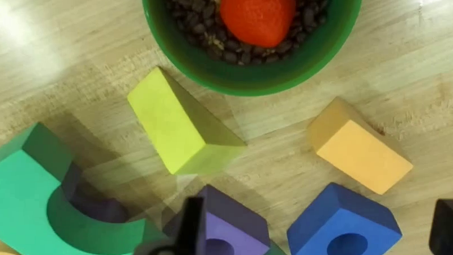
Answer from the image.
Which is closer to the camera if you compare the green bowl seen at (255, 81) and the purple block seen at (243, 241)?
The green bowl
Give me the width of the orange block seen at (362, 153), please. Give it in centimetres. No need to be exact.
About 4 cm
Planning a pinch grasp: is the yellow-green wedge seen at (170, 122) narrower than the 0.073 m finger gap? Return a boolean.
True
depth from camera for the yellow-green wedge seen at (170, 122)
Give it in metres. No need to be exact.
About 0.30 m
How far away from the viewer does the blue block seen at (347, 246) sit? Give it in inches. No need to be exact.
About 16 in
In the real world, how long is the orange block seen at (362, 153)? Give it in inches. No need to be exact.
About 3 in
